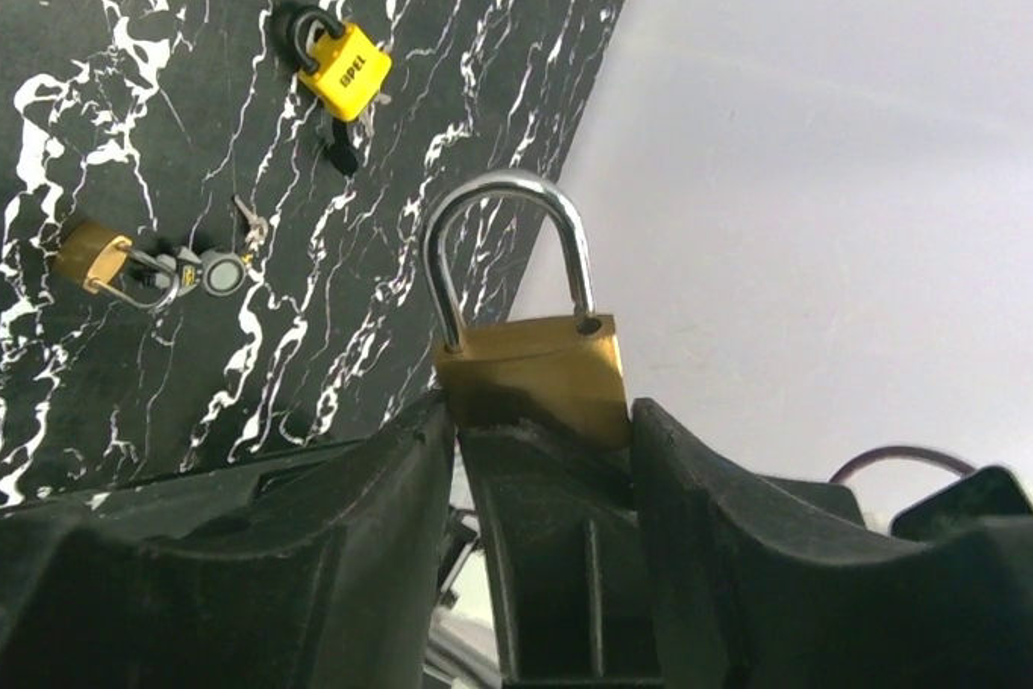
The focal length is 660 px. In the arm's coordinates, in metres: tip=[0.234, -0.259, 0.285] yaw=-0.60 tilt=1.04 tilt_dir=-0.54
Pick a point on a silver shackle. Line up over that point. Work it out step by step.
Silver shackle: pixel (509, 182)
Where the gripper would land: (538, 409)
Gap right in the image ≈ 0.019 m, after correcting for the viewing angle (in raw pixels, the point is left of the landing spot)
Gap up in the image ≈ 0.043 m
Image right, in the arm's axes = (cos(yaw), sin(yaw)) = (cos(-0.60), sin(-0.60)) = (0.825, -0.565)
Image up, in the arm's axes = (-sin(yaw), cos(yaw)) = (0.565, 0.825)
Move = gap right × image right + gap up × image up = 0.019 × (0.825, -0.565) + 0.043 × (0.565, 0.825) = (0.040, 0.025) m
Goal = tip + move = (0.234, -0.259) + (0.040, 0.025) = (0.274, -0.234) m
Length of the move = √(0.040² + 0.025²) = 0.047 m
Already lined up (within 0.02 m)? 0.047 ≥ 0.02, so no
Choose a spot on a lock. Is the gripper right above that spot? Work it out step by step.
Lock: pixel (94, 253)
Where the gripper would land: (538, 409)
Gap right in the image ≈ 0.018 m, after correcting for the viewing angle (in raw pixels, the point is left of the landing spot)
Gap up in the image ≈ -0.075 m, after correcting for the viewing angle (in raw pixels, the point is above the landing spot)
Image right, in the arm's axes = (cos(yaw), sin(yaw)) = (cos(-0.60), sin(-0.60)) = (0.825, -0.565)
Image up, in the arm's axes = (-sin(yaw), cos(yaw)) = (0.565, 0.825)
Move = gap right × image right + gap up × image up = 0.018 × (0.825, -0.565) + (-0.075) × (0.565, 0.825) = (-0.028, -0.072) m
Goal = tip + move = (0.234, -0.259) + (-0.028, -0.072) = (0.206, -0.331) m
Length of the move = √((-0.028)² + (-0.072)²) = 0.077 m
Lined up (within 0.02 m)? 0.077 ≥ 0.02, so no
